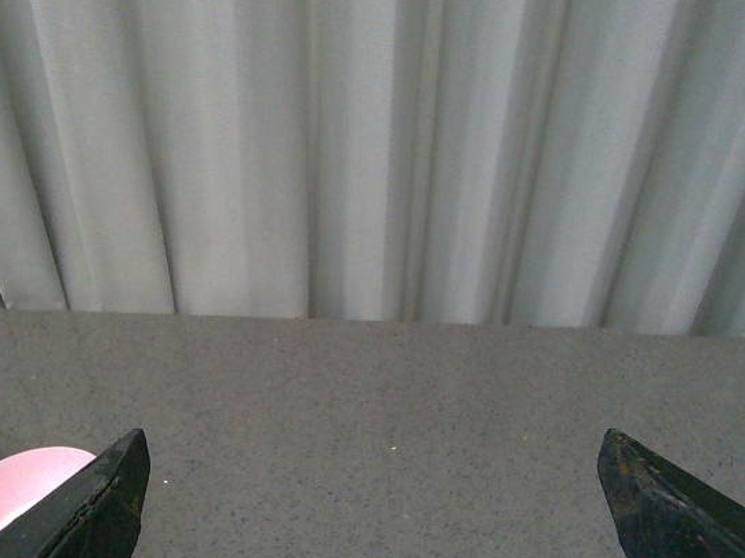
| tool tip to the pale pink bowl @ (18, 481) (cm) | 43 |
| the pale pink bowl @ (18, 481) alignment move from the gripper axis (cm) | left by 25, down by 26 |
